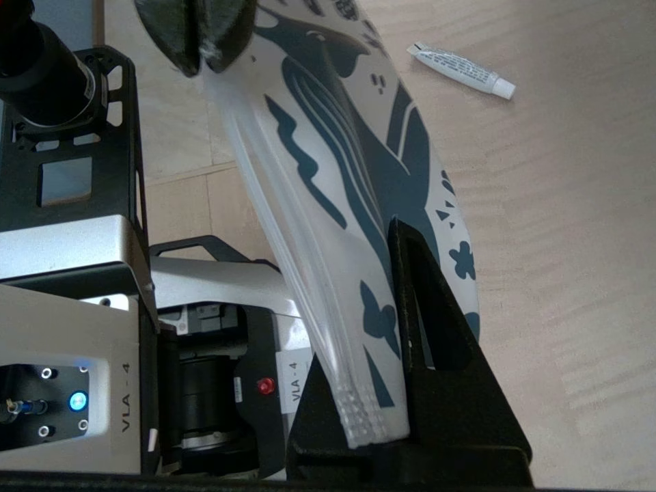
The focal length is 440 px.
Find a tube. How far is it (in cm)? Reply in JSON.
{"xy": [452, 65], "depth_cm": 29.5}
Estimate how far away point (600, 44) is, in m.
0.301
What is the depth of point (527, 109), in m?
0.289
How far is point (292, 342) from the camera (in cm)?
80.5
